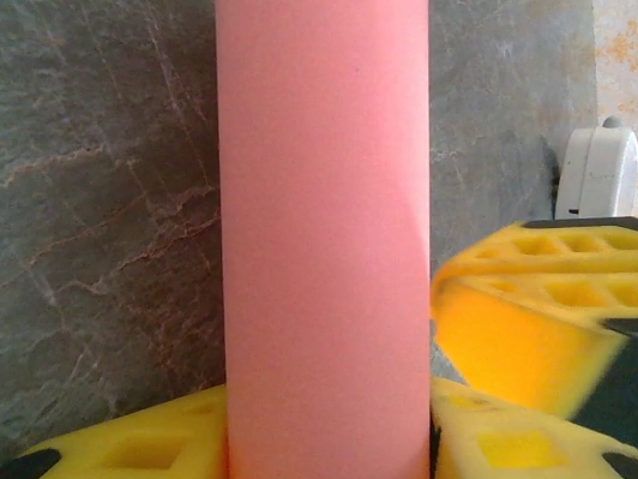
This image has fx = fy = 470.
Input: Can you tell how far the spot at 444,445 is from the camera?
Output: Approx. 2.7in
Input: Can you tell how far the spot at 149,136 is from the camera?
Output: Approx. 3.5in
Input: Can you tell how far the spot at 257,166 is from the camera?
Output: Approx. 2.6in
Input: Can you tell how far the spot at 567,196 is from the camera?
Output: Approx. 13.5in
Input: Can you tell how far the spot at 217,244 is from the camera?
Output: Approx. 4.1in
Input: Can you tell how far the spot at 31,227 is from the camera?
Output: Approx. 2.9in
